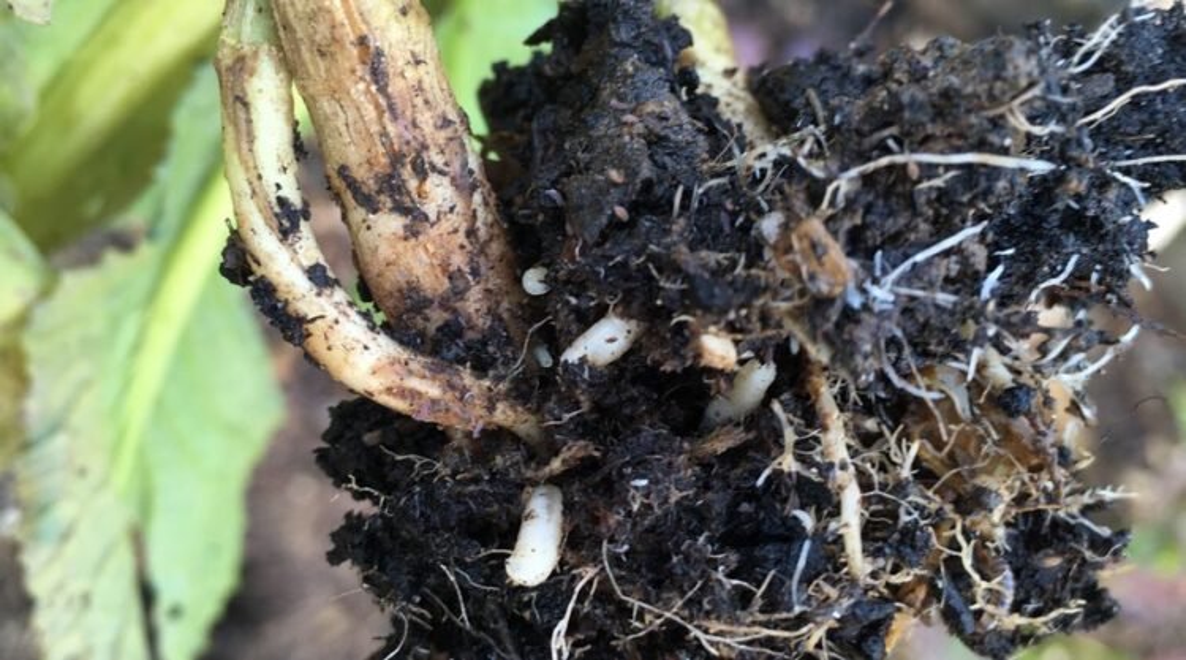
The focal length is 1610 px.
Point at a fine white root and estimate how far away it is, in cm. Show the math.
Location: (932, 160)
Opposite edges: (827, 187), (1057, 165)
Span in the image = √((1057 − 827)² + (187 − 165)²) = 231 px
Actual span ≈ 1.7 cm
Distance = focal length × actual span ÷ span in the image = 1610 × 1.7 ÷ 231 = 11.8 cm
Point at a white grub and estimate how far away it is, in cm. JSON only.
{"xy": [538, 538], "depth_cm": 12.5}
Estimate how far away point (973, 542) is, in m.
0.13
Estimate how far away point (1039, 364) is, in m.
0.13
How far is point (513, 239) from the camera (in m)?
0.14
